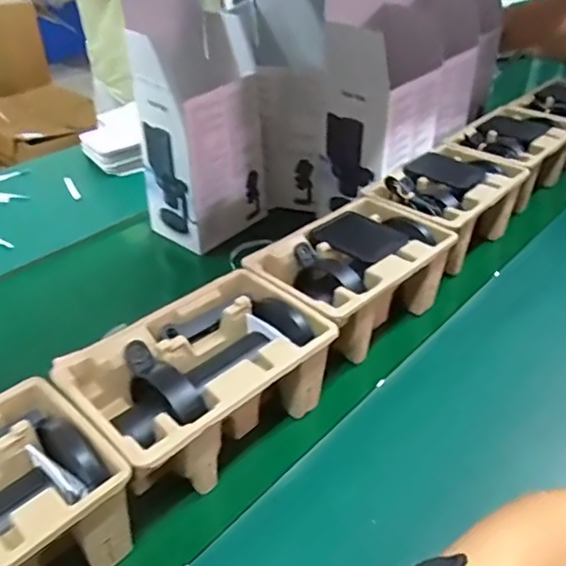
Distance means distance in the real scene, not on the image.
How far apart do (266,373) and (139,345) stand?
0.12m

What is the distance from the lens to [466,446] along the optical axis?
3.080ft

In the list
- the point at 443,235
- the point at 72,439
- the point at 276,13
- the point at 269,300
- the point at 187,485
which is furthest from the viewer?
the point at 276,13

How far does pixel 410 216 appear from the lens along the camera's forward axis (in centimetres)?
72.0

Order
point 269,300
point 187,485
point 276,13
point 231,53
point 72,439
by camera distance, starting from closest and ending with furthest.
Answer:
1. point 72,439
2. point 187,485
3. point 269,300
4. point 231,53
5. point 276,13

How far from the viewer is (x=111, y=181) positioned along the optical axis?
1.02 meters

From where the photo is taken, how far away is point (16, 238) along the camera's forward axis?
2.871 feet

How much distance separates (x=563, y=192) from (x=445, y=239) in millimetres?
503

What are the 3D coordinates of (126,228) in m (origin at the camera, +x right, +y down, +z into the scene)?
(-0.249, -0.086, 0.903)

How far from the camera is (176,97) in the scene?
0.71 metres

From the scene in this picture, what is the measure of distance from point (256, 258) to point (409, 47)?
46.6 centimetres

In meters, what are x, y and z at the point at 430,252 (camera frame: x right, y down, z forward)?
(0.168, -0.035, 0.652)

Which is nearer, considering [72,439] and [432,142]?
[72,439]

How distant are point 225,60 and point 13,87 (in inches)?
60.42

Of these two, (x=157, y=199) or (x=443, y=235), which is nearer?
(x=443, y=235)

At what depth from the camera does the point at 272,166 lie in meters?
0.91

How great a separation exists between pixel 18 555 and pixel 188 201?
52.2cm

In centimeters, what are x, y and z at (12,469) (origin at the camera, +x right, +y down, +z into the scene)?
(-21.3, 14.7, 44.8)

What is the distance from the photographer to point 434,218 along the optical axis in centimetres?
71.7

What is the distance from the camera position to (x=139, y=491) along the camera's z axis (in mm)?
508

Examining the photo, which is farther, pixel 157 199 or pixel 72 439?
pixel 157 199

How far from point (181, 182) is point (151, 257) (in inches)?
7.07

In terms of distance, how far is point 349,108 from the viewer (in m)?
0.80
